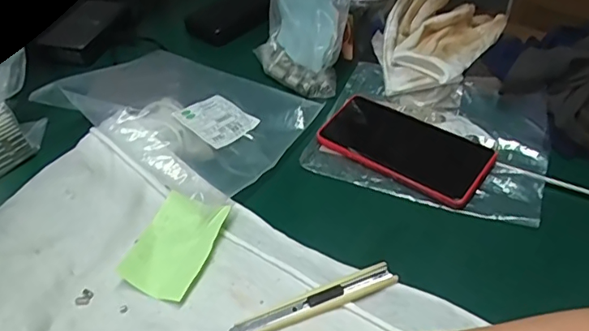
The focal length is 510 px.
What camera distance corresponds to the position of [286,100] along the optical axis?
57.8cm

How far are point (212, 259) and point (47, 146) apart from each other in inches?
10.00

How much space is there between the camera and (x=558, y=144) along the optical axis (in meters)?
0.504

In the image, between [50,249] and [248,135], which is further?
[248,135]

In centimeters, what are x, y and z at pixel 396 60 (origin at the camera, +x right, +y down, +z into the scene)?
(11.5, -11.9, 57.8)

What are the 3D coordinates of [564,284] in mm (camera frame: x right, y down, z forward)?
(232, 102, 439)

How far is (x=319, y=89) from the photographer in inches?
23.63

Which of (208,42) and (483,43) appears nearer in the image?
(483,43)

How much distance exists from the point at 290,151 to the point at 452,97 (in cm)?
20.2

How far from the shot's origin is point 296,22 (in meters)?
0.621

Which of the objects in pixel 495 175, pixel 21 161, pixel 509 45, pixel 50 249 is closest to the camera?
pixel 50 249

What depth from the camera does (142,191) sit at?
46.3 cm

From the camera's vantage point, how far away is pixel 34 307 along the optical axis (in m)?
0.388

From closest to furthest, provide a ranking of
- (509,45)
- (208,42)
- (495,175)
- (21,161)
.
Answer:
(495,175) → (21,161) → (509,45) → (208,42)

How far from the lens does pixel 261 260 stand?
42.3cm

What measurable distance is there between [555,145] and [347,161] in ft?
0.674

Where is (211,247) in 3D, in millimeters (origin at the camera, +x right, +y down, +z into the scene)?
(-69, 68, 426)

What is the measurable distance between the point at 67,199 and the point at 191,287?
0.142 metres

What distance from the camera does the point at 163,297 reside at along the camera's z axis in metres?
0.400

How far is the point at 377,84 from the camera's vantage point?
61.2 centimetres

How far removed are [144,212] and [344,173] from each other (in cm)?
19.1

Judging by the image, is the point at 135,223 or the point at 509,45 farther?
the point at 509,45

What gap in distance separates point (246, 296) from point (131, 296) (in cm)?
9.1
